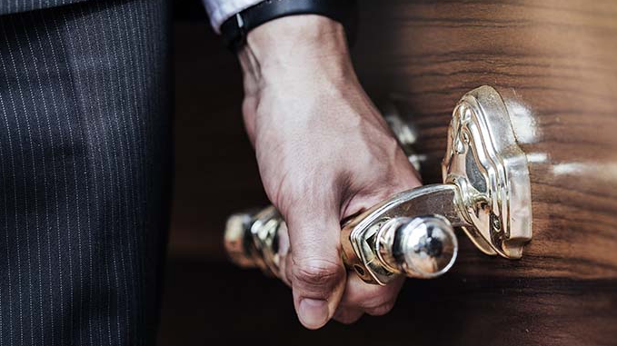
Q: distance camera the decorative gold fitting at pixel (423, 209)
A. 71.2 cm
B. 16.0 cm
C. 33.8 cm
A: A. 71.2 cm
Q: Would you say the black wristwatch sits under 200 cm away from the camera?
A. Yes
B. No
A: A. Yes
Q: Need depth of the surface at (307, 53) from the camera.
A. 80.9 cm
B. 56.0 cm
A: A. 80.9 cm
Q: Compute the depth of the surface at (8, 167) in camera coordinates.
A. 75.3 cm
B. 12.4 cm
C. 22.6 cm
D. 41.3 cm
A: A. 75.3 cm
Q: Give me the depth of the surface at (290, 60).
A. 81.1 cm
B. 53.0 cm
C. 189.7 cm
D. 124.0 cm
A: A. 81.1 cm
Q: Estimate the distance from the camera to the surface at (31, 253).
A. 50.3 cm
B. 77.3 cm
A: B. 77.3 cm
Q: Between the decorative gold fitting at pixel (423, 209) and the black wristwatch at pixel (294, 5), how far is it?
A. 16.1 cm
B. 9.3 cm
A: A. 16.1 cm
